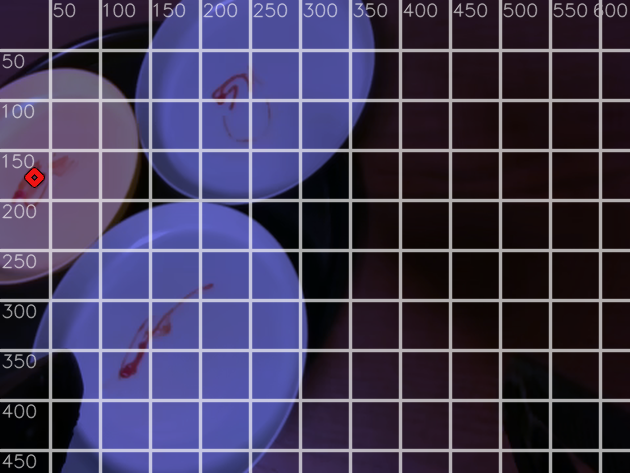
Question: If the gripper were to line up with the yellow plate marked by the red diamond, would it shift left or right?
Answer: Left.

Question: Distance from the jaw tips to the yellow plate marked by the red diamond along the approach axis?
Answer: 0.263 m.

